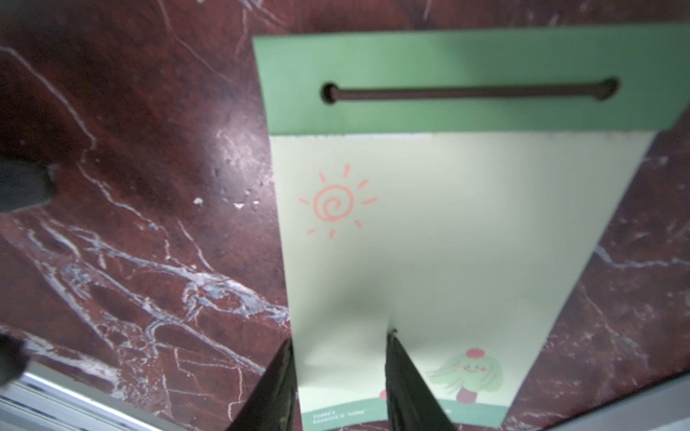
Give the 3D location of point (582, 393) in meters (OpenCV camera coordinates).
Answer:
(0.122, 0.085, 0.122)

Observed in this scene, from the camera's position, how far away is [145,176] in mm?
87

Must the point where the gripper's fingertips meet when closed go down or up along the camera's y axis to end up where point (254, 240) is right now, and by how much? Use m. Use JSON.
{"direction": "up", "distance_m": 0.040}

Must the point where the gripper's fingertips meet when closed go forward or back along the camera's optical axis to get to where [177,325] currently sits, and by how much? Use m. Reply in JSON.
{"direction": "forward", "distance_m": 0.025}

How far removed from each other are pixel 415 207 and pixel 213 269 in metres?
0.086

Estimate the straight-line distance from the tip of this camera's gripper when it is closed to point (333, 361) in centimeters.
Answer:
0.5

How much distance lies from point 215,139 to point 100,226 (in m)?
0.064

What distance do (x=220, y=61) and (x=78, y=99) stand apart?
50 millimetres

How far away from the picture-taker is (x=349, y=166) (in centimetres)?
6.2

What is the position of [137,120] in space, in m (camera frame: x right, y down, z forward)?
(-0.065, -0.027, 0.078)

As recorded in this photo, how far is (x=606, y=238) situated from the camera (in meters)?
0.085

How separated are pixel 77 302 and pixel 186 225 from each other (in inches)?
3.19

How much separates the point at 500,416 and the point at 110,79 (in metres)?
0.199

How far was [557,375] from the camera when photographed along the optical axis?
0.117 metres

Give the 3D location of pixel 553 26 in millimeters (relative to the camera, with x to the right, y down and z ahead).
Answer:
(54, -44, 61)

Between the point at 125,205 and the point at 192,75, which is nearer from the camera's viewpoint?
the point at 192,75

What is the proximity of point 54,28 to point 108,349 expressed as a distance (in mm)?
142

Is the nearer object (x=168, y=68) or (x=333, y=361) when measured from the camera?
(x=168, y=68)

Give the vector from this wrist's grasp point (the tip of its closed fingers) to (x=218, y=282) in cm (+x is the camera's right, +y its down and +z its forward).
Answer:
(-5.3, -2.2, 1.1)

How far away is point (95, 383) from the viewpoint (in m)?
0.148

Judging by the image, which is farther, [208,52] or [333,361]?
[333,361]

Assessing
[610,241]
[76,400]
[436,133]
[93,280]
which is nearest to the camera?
[436,133]

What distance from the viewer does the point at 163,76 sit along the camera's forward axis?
7.2cm

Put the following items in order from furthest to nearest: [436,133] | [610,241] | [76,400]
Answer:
[76,400]
[610,241]
[436,133]

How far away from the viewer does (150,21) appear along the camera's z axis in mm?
66

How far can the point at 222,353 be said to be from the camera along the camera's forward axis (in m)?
0.127

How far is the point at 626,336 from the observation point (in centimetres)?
10.4
